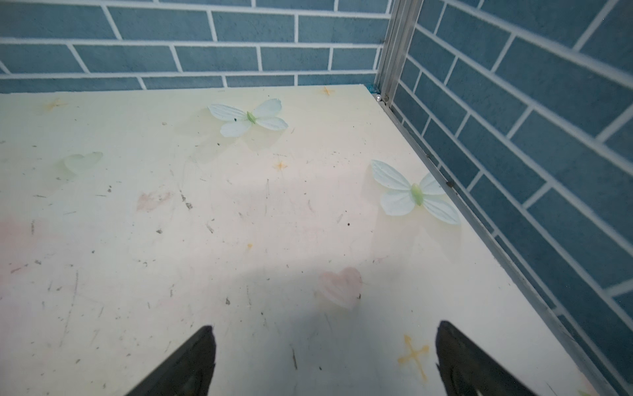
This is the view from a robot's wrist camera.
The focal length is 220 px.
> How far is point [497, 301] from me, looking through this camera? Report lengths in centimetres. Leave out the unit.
18.8
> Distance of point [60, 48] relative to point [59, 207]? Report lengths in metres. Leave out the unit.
0.254
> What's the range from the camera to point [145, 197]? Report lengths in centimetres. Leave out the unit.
21.9
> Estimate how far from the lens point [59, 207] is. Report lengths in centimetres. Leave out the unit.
20.4
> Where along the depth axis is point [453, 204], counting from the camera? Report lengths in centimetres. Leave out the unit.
25.1
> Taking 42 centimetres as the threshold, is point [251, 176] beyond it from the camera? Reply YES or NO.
NO
